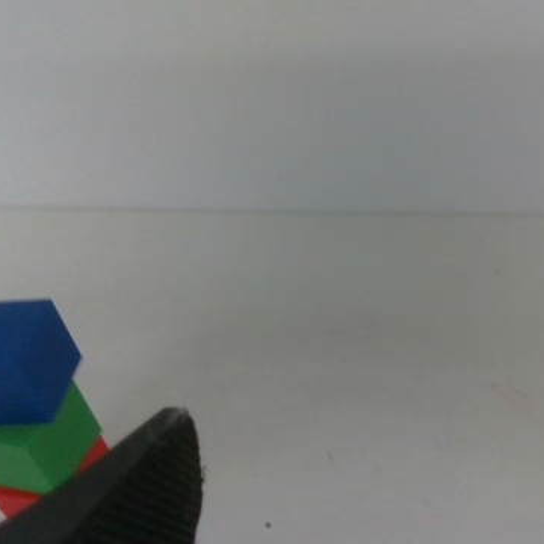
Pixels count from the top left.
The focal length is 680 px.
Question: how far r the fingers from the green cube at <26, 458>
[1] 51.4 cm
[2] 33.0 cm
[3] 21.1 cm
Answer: [2] 33.0 cm

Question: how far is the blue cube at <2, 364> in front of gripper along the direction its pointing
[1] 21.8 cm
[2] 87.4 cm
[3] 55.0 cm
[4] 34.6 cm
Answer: [1] 21.8 cm

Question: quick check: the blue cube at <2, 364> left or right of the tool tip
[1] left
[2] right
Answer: [1] left

